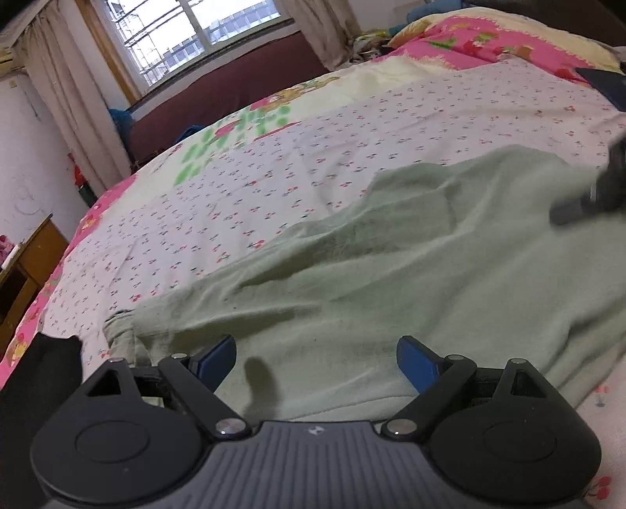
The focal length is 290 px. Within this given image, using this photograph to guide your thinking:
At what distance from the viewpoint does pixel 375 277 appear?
0.18 m

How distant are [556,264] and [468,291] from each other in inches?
2.72

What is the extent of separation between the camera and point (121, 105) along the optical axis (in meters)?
1.69

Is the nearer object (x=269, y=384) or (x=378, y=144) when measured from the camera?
(x=269, y=384)

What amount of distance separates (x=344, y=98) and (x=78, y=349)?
0.67 m

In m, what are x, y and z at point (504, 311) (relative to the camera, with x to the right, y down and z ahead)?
(0.107, 0.023, 0.139)

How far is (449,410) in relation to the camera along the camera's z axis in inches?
2.65

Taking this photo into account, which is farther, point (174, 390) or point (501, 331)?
point (501, 331)

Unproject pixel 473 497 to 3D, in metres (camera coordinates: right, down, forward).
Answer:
(0.029, 0.042, 0.035)

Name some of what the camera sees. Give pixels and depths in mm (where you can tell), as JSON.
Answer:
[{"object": "wooden cabinet", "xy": [27, 269]}, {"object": "black cloth", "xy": [39, 375]}, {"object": "dark red headboard", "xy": [234, 98], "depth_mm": 1740}, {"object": "cherry-print bedsheet", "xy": [313, 129], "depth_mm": 477}]

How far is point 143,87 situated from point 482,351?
2690 mm

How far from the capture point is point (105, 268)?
37.2 cm

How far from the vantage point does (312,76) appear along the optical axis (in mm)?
1702

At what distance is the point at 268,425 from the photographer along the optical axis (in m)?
0.06

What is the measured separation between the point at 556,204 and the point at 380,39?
1985mm

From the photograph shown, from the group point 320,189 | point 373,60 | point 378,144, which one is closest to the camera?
point 320,189

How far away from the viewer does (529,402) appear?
2.22 inches

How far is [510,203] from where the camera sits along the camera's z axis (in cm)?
17.9
